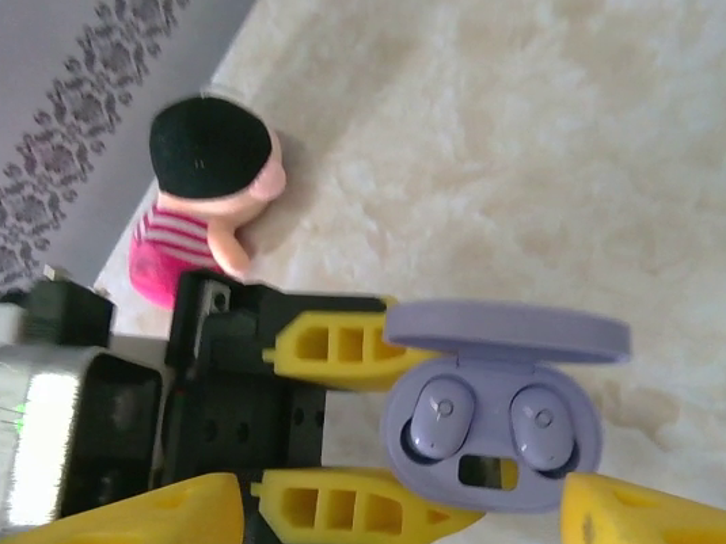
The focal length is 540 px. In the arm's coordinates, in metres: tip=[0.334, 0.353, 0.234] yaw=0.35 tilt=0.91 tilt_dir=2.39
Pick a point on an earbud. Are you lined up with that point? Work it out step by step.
Earbud: at (543, 432)
Going straight down, the gripper lands at: (504, 494)
Error right in the image ≈ 0.013 m
Error up in the image ≈ 0.015 m
Image right, in the arm's axes = (cos(yaw), sin(yaw)) = (cos(0.35), sin(0.35)) = (0.939, 0.343)
Image up, in the arm's axes = (-sin(yaw), cos(yaw)) = (-0.343, 0.939)
Move = error right × image right + error up × image up = 0.013 × (0.939, 0.343) + 0.015 × (-0.343, 0.939) = (0.007, 0.019) m
Goal = tip + move = (0.334, 0.353) + (0.007, 0.019) = (0.341, 0.372) m
Distance to move = √(0.007² + 0.019²) = 0.02025 m
Lined up (within 0.02 m)? 0.02025 ≥ 0.02, so no
